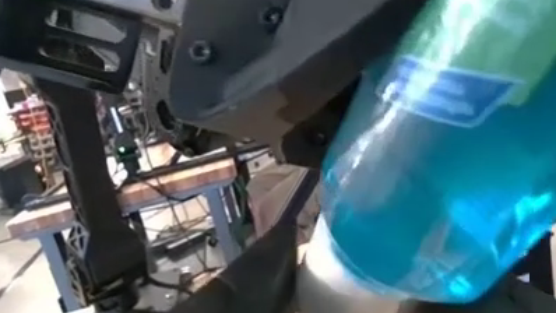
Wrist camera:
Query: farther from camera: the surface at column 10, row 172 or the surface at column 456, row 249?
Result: the surface at column 10, row 172
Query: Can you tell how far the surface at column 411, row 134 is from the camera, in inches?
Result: approximately 2.4 inches
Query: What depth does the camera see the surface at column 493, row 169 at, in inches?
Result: approximately 2.3 inches
